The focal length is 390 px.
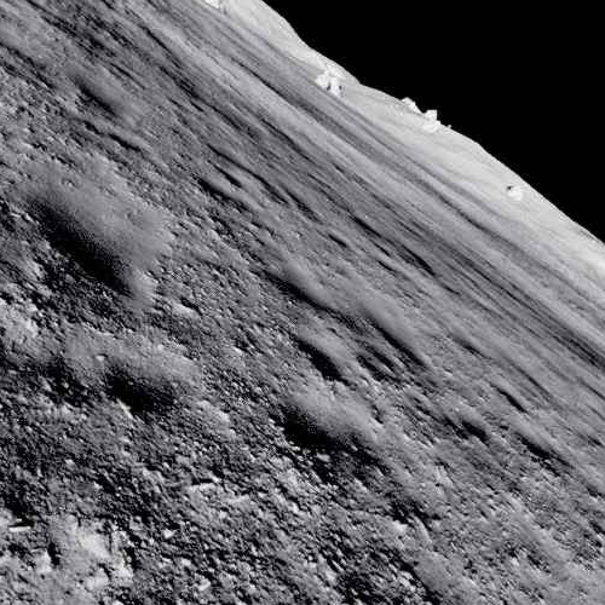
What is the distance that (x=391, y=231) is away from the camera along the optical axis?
1147 cm

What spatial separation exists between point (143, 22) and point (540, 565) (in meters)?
19.9

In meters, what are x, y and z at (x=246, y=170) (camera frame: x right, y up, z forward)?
(-1.16, 2.67, 7.68)

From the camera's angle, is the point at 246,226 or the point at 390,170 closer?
the point at 246,226

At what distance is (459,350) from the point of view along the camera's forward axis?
6.86 m

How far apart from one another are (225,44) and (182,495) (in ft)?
131

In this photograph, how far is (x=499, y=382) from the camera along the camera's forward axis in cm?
677

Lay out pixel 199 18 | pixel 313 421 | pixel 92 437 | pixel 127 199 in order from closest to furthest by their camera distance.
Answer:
pixel 92 437 < pixel 313 421 < pixel 127 199 < pixel 199 18

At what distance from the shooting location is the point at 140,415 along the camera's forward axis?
221 centimetres

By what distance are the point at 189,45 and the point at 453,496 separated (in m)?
21.5

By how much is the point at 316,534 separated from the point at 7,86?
565cm

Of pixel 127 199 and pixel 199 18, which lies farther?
pixel 199 18

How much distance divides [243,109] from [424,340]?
10.7m

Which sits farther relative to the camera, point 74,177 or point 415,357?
point 415,357

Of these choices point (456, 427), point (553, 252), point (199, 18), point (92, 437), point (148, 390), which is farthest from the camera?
point (553, 252)

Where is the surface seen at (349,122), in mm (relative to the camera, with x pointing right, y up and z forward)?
(5353, 21478, 46653)

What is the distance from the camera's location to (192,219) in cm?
457

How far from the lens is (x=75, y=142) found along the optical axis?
13.9ft

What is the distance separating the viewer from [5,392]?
1.82m

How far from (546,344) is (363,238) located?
674 centimetres

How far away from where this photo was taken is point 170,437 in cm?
223

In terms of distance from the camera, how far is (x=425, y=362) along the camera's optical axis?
5588 mm

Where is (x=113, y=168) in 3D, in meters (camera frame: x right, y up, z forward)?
(-2.21, 1.56, 4.30)
